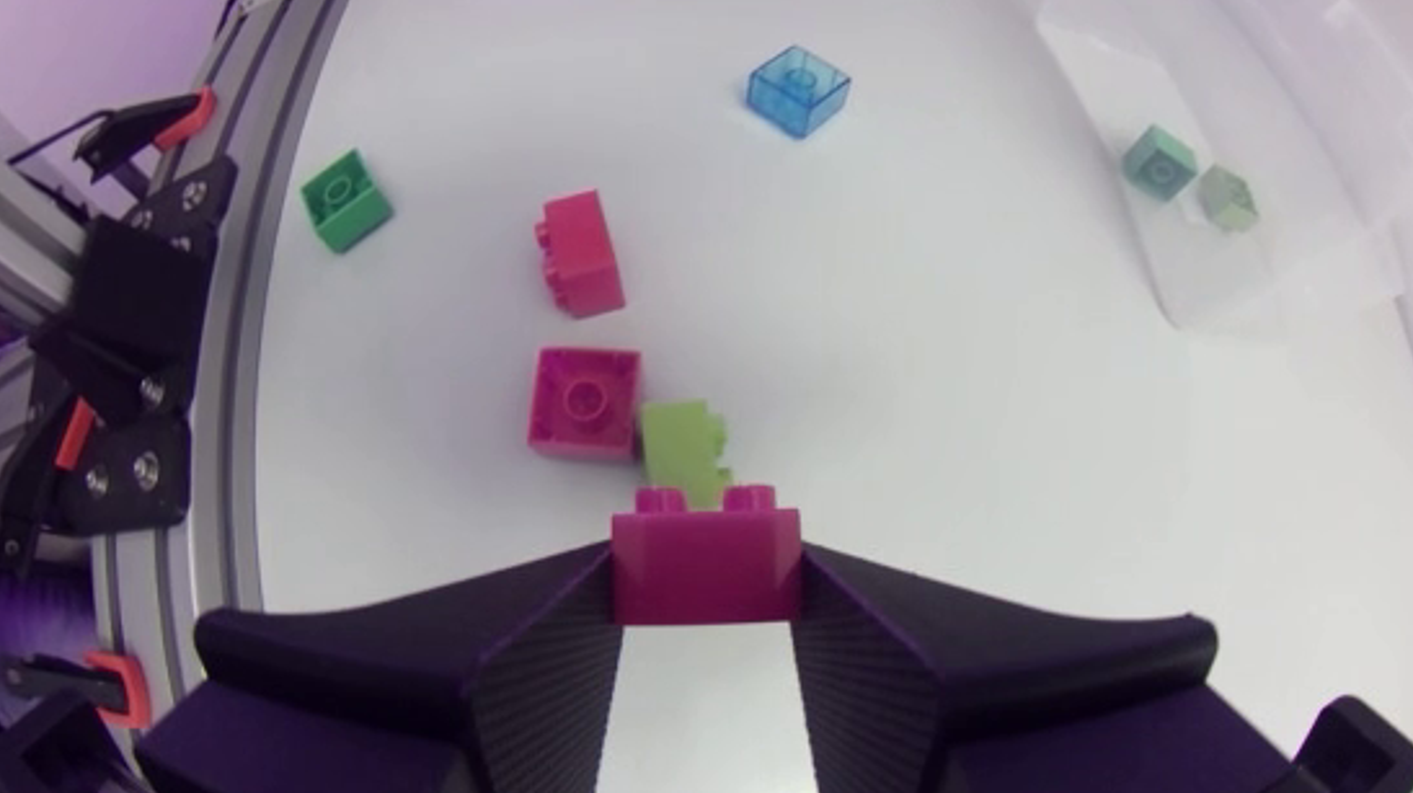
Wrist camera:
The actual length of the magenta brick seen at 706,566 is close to 30 millimeters.
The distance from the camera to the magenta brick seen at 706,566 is 92 millimeters.
